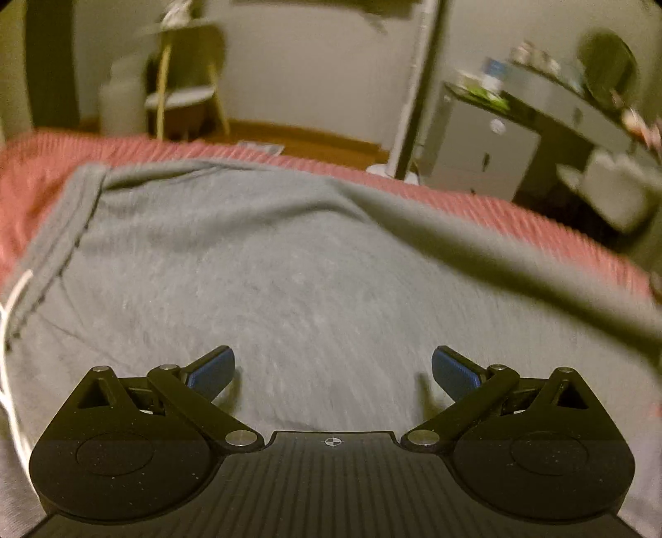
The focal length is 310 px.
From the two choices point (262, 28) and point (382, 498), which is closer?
point (382, 498)

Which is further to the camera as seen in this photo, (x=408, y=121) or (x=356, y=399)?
(x=408, y=121)

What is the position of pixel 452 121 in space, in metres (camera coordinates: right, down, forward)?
(0.475, -0.621, 1.078)

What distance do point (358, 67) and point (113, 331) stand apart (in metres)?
1.630

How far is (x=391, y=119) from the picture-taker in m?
1.490

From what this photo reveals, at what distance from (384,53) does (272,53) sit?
1.978 feet

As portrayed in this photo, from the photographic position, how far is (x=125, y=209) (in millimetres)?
247

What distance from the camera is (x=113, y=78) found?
123.3 centimetres

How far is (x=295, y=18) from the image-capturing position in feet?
3.885

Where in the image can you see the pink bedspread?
(37, 166)

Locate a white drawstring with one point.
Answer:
(3, 332)

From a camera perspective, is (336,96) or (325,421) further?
(336,96)

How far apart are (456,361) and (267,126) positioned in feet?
5.966

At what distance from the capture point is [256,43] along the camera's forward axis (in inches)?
51.08

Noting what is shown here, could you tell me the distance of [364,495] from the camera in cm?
4.5

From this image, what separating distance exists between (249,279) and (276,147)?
153.8 cm

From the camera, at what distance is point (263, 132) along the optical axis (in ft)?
5.396

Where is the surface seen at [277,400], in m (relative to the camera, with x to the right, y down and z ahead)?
(-0.034, 0.073, 0.165)

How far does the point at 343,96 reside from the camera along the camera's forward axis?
4.753 ft

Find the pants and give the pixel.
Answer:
(265, 265)
